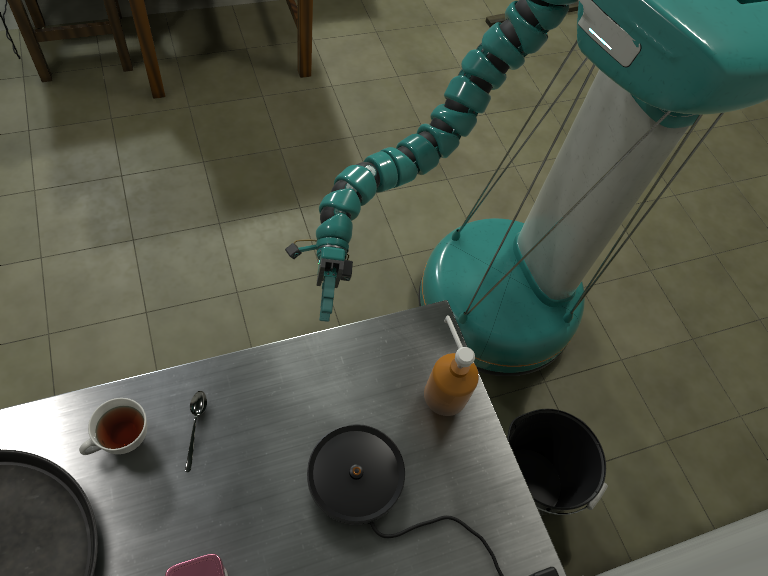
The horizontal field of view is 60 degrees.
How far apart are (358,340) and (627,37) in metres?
0.733

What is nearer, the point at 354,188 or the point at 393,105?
the point at 354,188

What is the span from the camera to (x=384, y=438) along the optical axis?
1129 mm

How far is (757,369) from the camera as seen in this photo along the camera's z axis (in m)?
2.316

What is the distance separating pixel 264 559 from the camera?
1.027 metres

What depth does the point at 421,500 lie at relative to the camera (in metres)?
1.101

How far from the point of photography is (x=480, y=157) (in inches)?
106.02

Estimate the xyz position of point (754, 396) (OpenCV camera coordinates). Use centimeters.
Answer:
(127.1, 37.2, 225.8)

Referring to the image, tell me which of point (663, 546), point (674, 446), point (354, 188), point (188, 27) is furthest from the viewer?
point (188, 27)

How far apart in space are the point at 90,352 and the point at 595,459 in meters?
1.559

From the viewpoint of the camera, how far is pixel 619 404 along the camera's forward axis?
7.170ft

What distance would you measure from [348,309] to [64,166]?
119.6cm

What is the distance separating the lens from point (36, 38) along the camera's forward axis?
2486mm

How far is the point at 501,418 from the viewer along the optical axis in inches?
83.21

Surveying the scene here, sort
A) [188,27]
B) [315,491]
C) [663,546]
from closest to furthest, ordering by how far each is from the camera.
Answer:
[315,491] → [663,546] → [188,27]

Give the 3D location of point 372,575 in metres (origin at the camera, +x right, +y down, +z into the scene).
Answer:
(-0.018, 0.451, 1.032)

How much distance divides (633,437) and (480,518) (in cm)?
122.3

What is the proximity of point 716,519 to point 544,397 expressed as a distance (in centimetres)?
62.1

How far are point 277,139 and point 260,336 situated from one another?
87.8 centimetres

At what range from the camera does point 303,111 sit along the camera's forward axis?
271.6 centimetres

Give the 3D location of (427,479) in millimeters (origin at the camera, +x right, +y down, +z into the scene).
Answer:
(74, 326, 1120)

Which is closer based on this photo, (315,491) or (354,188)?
(315,491)

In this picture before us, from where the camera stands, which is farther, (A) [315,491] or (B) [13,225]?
(B) [13,225]
